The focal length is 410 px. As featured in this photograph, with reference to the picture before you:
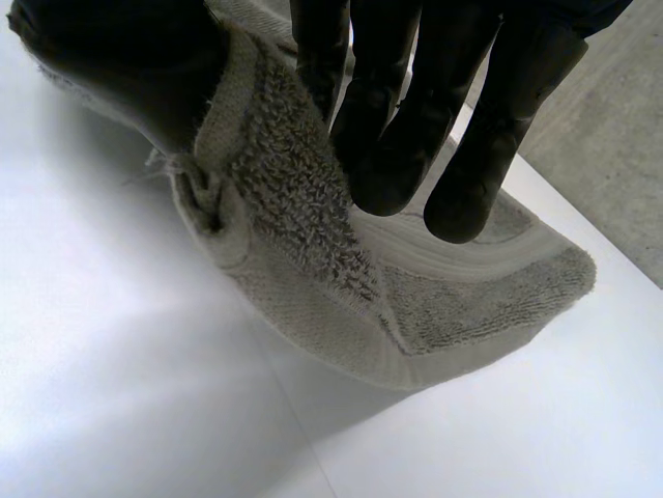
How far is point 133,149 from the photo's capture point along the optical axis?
0.769 ft

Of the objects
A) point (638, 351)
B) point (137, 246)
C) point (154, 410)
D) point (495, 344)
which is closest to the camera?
point (154, 410)

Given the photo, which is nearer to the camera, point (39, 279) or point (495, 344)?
point (39, 279)

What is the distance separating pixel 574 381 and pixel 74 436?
12.22 inches

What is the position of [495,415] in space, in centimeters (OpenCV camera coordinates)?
(9.8, 9.9, 23.6)

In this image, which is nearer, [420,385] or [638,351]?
[420,385]

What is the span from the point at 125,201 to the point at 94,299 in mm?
60

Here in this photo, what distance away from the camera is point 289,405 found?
0.588 feet

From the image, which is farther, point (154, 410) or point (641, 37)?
point (641, 37)

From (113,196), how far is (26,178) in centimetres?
3.8

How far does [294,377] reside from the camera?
0.189m

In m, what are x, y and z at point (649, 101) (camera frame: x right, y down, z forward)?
(0.395, -0.177, 0.497)

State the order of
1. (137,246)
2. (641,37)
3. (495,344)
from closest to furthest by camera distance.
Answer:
(137,246), (495,344), (641,37)

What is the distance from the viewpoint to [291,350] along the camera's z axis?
0.198 meters

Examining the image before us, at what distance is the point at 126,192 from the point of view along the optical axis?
21.3cm

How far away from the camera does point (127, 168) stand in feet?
0.736

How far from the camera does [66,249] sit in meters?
0.179

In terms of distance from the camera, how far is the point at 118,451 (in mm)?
140

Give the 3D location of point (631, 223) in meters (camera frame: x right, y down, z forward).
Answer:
(0.395, -0.029, 0.526)

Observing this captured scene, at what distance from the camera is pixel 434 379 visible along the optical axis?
0.226 metres

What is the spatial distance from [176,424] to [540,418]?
0.217 metres

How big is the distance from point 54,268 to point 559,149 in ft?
2.042

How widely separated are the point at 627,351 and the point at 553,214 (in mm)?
209
